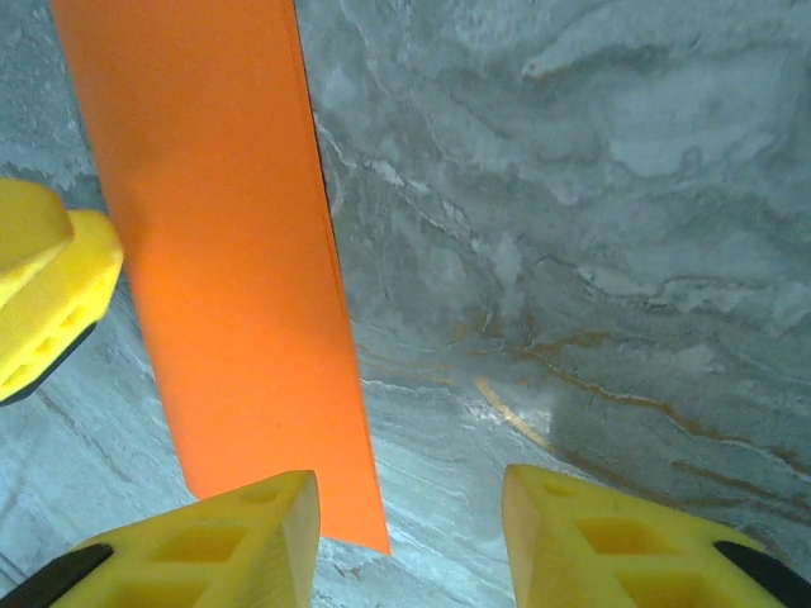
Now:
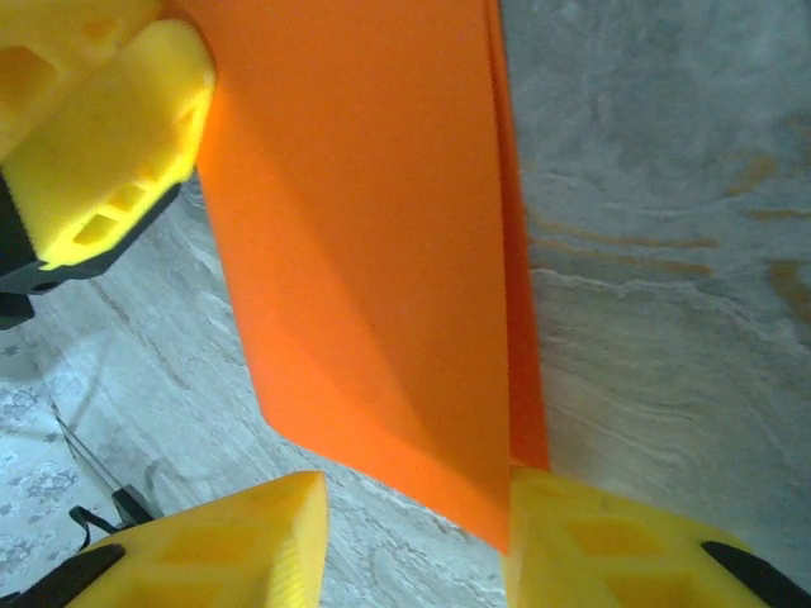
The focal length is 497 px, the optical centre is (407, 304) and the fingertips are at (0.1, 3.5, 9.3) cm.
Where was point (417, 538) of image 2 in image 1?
[325, 585]
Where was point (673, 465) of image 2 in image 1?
[461, 498]
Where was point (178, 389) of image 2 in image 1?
[120, 483]
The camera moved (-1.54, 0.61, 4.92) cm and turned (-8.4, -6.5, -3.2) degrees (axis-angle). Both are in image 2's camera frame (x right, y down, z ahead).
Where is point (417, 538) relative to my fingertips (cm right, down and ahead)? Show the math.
Same point in image 1: (325, 585)
Lens distortion: small
Without the rotation = (325, 585) rotated by (8.4, 6.5, 3.2) degrees = (373, 490)
Disparity in y = 490 − 538 = -48 px
Pixels from centre = 490 − 304 = 186 px
Depth = (focal length × move down − pixels from centre × move ahead) / disparity = (497 × 0.61 − 186 × 4.92) / (-48) = (303.17 − 915.12) / (-48) = -611.95 / (-48) = 12.7 cm
Right of the camera = (x − centre x) × depth / focal length = (417 − 407) × 12.7 / 497 = 0.3 cm
Down from the camera = (y − centre y) × depth / focal length = (538 − 304) × 12.7 / 497 = 6.0 cm
From the fingertips = (right, down, depth) − fingertips = (0.3, 6.0, 12.7) − (0.1, 3.5, 9.3) = (0.2, 2.5, 3.4) cm
Would closing now pinch that exact spot? no
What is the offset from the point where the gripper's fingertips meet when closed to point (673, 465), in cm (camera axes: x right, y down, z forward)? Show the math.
Same point in image 1: (461, 498)
Lens distortion: small
Without the rotation = (461, 498) rotated by (8.4, 6.5, 3.2) degrees = (507, 425)
Disparity in x = 507 − 673 = -166 px
Pixels from centre = 507 − 407 = 100 px
Depth = (focal length × move right − pixels from centre × move ahead) / disparity = (497 × (-1.54) − 100 × 4.92) / (-166) = (-765.38 − 492) / (-166) = -1257.38 / (-166) = 7.6 cm
Right of the camera = (x − centre x) × depth / focal length = (673 − 407) × 7.6 / 497 = 4.1 cm
Down from the camera = (y − centre y) × depth / focal length = (465 − 304) × 7.6 / 497 = 2.5 cm
From the fingertips = (right, down, depth) − fingertips = (4.1, 2.5, 7.6) − (0.1, 3.5, 9.3) = (4.0, -1.0, -1.7) cm
Would closing now pinch that exact spot? maybe
